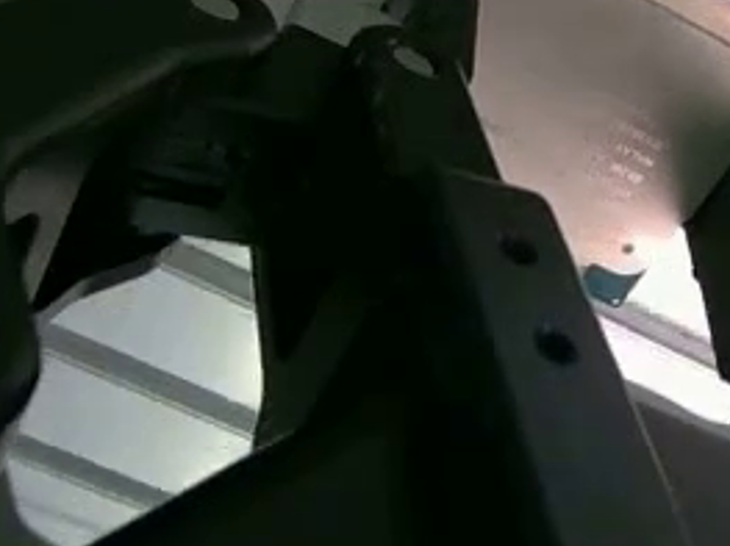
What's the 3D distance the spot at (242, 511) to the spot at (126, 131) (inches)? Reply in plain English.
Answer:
I get 1.6 inches.
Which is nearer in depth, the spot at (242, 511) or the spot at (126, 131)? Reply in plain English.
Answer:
The spot at (242, 511) is closest.
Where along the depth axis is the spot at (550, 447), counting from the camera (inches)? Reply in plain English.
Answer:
The camera is 2.7 inches from the spot at (550, 447).
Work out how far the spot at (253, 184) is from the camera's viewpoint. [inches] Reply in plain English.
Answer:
Roughly 4.3 inches from the viewpoint.
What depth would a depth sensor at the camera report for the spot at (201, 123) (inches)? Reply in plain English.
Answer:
4.1 inches, roughly.
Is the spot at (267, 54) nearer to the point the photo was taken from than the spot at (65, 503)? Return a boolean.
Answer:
True
